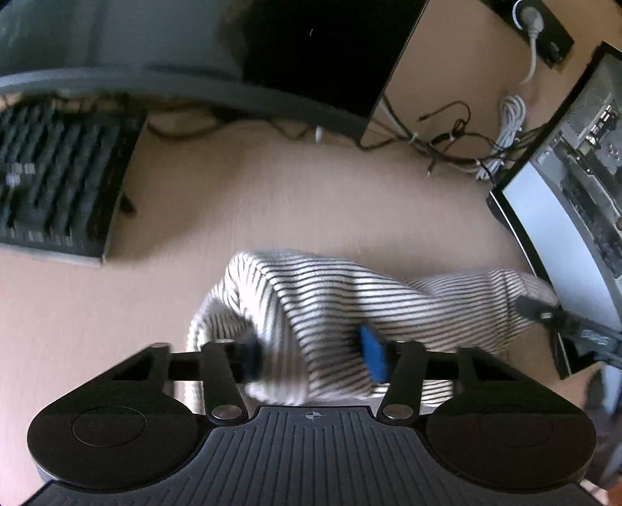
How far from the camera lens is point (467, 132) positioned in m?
0.38

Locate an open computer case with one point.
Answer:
(575, 183)

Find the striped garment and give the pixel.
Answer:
[350, 296]

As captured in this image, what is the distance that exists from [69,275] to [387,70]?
25.6 cm

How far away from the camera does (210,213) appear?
0.23 m

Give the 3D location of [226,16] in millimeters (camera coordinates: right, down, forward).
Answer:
(-51, -147, 128)

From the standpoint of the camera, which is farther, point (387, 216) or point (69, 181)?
point (387, 216)

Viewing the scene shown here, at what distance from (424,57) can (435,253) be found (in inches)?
10.47

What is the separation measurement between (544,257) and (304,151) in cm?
37.8

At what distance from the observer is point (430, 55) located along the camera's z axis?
0.30 meters

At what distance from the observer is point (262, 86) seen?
166 mm

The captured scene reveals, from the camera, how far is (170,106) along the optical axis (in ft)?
0.91

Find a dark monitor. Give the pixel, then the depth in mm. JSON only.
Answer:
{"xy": [319, 51], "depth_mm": 152}

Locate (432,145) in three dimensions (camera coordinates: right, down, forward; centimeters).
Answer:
(19.4, -17.9, 41.5)

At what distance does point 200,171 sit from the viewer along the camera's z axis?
247 mm

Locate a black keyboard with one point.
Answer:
[58,183]

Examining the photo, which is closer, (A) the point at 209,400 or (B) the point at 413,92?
(A) the point at 209,400

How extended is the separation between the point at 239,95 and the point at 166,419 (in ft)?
0.60

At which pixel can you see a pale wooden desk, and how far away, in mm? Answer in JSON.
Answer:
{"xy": [311, 202], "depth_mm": 275}

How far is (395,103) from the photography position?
362mm

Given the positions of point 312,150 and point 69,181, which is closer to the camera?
point 69,181

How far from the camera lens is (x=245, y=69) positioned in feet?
0.51
